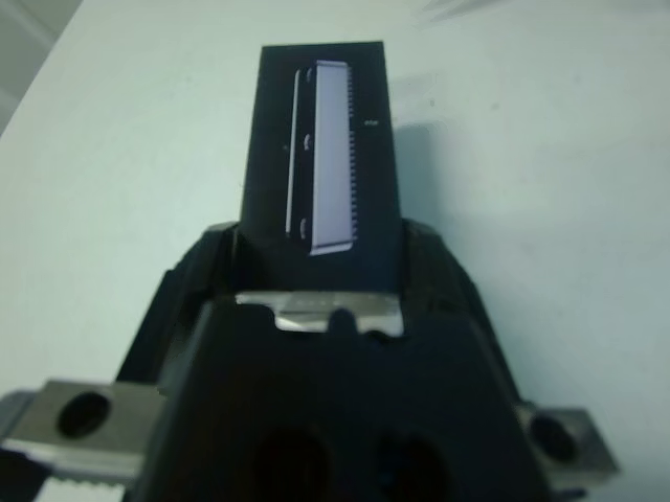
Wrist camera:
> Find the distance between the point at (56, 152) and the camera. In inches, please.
14.0
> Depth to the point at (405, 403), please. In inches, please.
1.8
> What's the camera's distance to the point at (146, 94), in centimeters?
31.1
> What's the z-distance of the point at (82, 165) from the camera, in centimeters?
31.1
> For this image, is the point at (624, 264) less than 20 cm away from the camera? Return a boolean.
true
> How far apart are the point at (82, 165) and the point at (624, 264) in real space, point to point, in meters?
0.412
